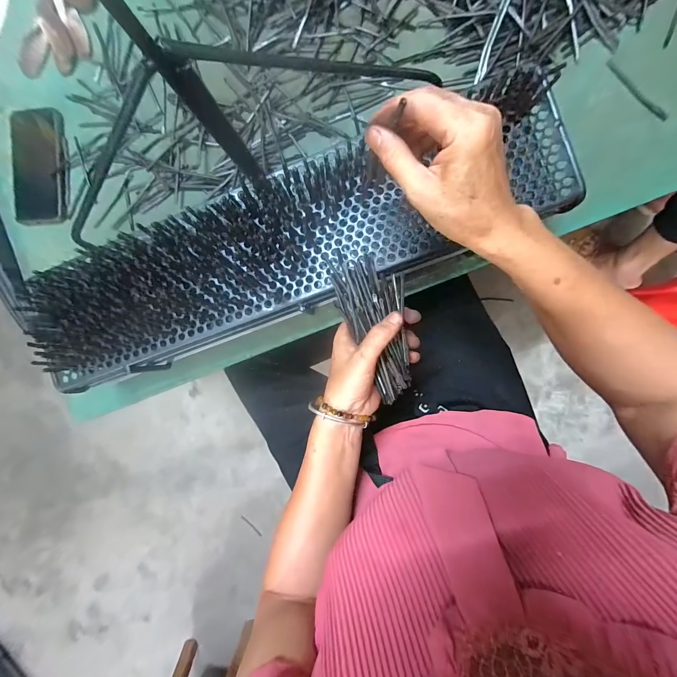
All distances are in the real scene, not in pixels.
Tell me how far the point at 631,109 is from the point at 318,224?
0.407m

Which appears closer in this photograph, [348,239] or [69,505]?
[348,239]

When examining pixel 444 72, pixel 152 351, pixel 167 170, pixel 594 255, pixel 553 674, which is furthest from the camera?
pixel 594 255

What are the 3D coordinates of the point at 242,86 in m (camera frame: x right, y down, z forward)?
(-0.135, -0.353, 0.423)

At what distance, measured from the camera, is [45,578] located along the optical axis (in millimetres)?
1207

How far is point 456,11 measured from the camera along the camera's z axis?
379 mm

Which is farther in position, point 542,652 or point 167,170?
point 167,170

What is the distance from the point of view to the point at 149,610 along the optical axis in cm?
124.0

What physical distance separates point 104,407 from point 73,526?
116.0 cm

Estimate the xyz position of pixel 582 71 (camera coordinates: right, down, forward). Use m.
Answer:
(0.304, -0.332, 0.375)

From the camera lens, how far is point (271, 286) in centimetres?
32.7

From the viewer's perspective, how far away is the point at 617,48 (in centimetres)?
36.3

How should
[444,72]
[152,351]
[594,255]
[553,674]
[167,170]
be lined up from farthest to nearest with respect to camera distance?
[594,255] → [167,170] → [444,72] → [152,351] → [553,674]

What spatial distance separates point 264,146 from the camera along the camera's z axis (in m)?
0.404

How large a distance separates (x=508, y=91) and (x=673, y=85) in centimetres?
25.4

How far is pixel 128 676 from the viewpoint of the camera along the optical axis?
1.247 meters

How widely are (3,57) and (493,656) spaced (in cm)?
89.2

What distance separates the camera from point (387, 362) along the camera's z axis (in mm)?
308

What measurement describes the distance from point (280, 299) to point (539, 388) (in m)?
0.974

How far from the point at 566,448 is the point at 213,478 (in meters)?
1.204

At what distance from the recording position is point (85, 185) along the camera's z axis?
17.12 inches

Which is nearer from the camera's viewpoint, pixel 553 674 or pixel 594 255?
pixel 553 674

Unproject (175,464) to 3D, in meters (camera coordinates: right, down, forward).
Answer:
(-0.594, 0.460, 1.100)
